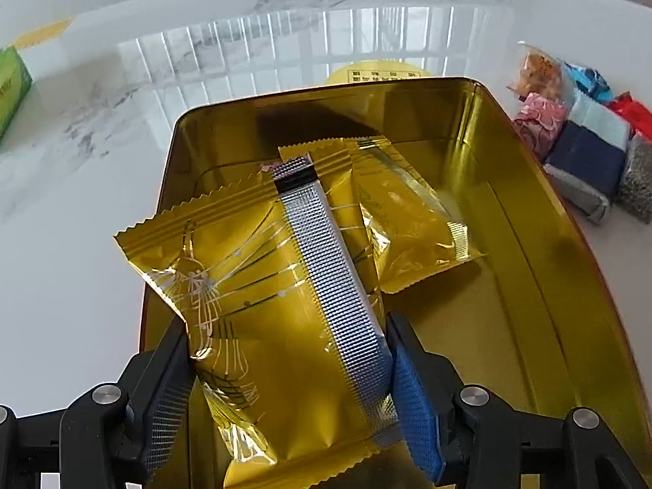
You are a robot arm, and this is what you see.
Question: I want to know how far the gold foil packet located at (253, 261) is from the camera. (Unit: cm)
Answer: roughly 10.8 cm

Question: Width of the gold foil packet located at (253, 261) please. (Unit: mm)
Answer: roughly 52 mm

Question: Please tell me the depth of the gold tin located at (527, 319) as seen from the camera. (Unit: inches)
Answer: roughly 6.5 in

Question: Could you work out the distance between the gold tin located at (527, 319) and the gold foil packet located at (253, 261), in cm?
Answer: roughly 14.3 cm

